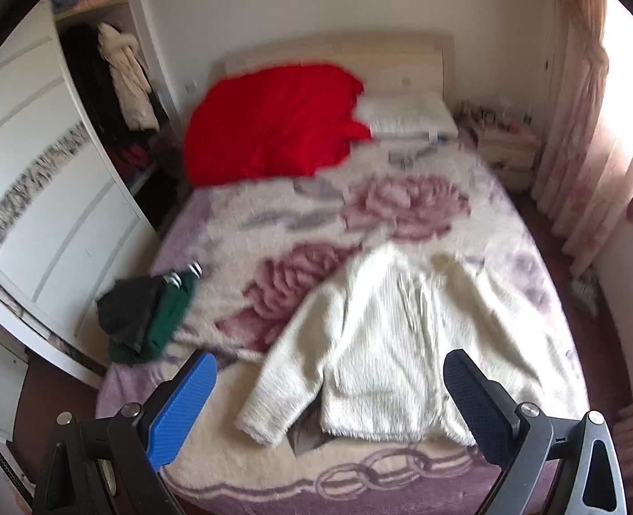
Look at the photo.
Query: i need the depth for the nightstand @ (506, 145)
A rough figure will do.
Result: 1.31 meters
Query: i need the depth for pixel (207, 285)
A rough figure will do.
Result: 0.84 meters
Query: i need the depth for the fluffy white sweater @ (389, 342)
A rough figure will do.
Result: 0.57 meters
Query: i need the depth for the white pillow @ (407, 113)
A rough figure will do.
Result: 1.31 meters
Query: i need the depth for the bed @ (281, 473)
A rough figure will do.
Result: 0.42 meters
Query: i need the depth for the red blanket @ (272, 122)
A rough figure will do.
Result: 1.16 meters
